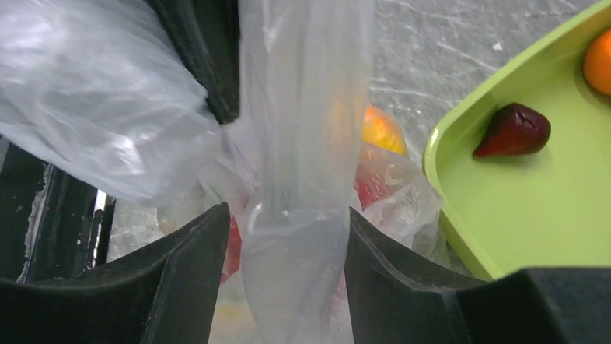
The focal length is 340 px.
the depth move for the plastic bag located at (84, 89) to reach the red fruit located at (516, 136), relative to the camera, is farther
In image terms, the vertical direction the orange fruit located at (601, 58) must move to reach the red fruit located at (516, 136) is down.
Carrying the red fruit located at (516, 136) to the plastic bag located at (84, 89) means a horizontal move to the left in the frame.
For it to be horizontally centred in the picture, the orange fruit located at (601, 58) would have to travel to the left.
